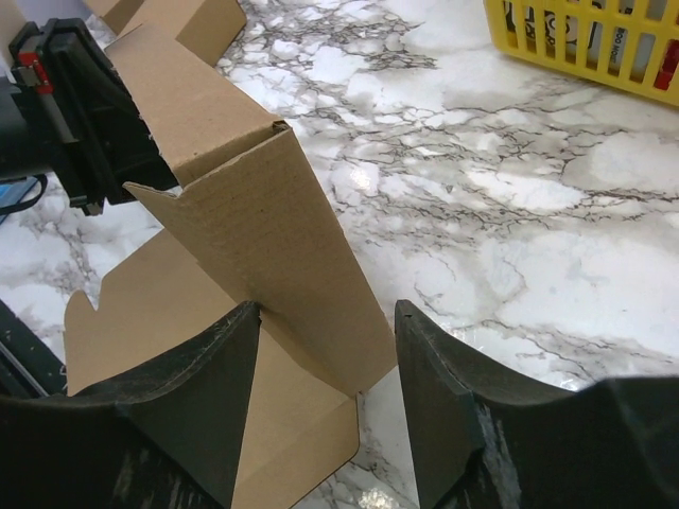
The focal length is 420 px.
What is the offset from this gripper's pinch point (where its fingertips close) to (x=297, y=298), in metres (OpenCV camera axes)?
(-0.010, -0.005, -0.001)

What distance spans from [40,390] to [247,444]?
0.744ft

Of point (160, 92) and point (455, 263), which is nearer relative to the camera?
point (160, 92)

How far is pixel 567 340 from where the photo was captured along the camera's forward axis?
0.788 ft

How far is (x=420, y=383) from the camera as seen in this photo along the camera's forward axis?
101mm

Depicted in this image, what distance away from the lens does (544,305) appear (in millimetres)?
251

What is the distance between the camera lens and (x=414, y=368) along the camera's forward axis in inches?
4.28

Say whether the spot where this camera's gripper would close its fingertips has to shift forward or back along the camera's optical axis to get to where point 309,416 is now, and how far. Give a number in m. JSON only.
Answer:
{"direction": "forward", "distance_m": 0.121}

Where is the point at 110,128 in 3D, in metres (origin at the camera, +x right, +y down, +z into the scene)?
(-0.141, -0.078, 0.251)

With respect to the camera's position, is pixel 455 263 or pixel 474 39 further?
pixel 474 39

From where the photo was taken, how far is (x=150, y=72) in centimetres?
16.4

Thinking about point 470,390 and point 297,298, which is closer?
point 470,390

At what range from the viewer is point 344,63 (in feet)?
1.27

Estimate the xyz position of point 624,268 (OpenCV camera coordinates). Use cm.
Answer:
(16.7, 0.7, 24.4)

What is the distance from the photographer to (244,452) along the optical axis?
27.2 cm

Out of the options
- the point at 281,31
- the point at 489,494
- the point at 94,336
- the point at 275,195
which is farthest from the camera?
the point at 281,31

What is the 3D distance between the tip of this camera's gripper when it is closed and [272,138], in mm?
66

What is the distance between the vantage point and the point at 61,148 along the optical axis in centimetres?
23.1

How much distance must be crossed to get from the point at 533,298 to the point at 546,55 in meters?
0.17

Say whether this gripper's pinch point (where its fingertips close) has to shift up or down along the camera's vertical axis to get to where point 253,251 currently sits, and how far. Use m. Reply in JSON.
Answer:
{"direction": "up", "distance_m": 0.021}

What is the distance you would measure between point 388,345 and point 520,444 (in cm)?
15.3

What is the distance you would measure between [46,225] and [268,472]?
37.8cm

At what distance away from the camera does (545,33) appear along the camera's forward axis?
0.903ft

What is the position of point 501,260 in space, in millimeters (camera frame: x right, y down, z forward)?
(103, 2, 270)

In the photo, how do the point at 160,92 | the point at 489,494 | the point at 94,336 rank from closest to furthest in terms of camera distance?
the point at 489,494, the point at 160,92, the point at 94,336

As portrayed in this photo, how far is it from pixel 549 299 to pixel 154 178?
0.27m

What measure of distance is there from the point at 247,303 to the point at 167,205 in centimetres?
4.2
